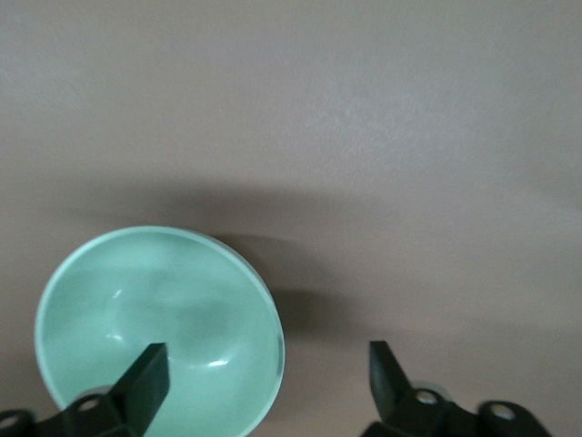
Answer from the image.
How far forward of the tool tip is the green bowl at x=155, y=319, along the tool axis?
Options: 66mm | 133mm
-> 66mm
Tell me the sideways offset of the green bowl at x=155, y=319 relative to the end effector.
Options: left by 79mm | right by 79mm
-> left by 79mm
